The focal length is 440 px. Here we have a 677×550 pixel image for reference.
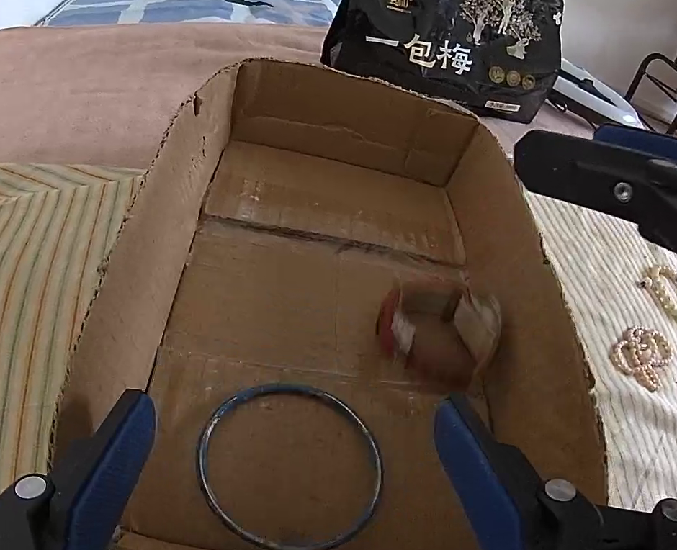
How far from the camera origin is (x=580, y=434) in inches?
5.50

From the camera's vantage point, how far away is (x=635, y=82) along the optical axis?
1.603 meters

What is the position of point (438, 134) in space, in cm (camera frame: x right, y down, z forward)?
(6.7, -9.1, 27.7)

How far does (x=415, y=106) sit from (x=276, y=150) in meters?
0.095

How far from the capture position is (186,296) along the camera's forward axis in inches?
7.76

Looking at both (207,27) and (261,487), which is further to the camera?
(207,27)

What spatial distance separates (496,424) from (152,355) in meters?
0.155

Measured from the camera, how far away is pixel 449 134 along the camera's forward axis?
0.275 meters

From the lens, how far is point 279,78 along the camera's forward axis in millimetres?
254

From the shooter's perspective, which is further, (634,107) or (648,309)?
(634,107)

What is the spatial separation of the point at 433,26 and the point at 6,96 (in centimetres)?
38.7

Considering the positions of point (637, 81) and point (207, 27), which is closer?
point (207, 27)

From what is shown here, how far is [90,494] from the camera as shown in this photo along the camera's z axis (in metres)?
0.066

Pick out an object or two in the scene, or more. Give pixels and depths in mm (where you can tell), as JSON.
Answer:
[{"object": "thin dark-blue rigid bangle", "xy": [289, 469]}, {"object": "shallow brown cardboard box", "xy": [526, 230], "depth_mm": 207}, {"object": "black bag", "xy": [443, 26], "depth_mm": 356}]

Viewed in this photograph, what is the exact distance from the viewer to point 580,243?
31.1 centimetres

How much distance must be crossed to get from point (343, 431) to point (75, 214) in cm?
18.1

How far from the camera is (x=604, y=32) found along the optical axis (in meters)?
1.621

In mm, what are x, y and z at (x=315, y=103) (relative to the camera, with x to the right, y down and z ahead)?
(-13, -109, 266)
